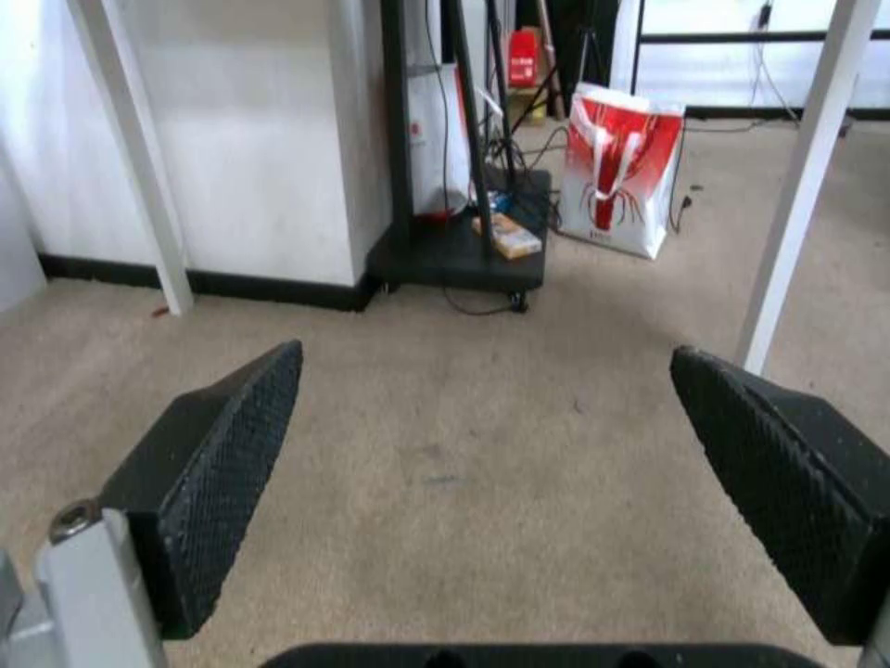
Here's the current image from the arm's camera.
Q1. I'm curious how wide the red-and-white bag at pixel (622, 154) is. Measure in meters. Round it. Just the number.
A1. 0.27

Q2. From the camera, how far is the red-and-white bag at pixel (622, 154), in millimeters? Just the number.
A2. 1132

